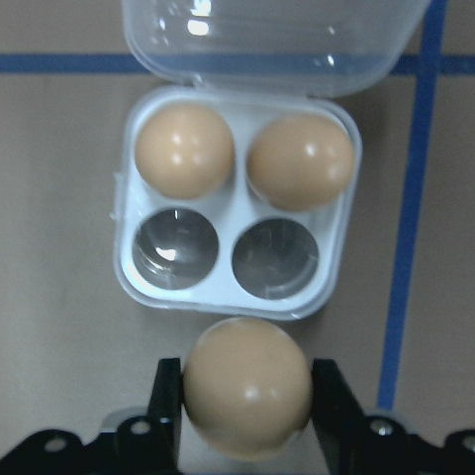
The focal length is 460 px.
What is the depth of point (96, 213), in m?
0.240
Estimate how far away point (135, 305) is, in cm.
25.1
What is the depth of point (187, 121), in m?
0.178
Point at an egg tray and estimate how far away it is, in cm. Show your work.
Pixel: (314, 233)
Endpoints: (223, 313), (246, 93)
Size in pixels = √((246 − 223)² + (313 − 93)²) = 221 px
True size ≈ 10.0 cm
Distance from the camera = focal length × true size / size in pixels = 460 × 10.0 / 221 = 20.8 cm
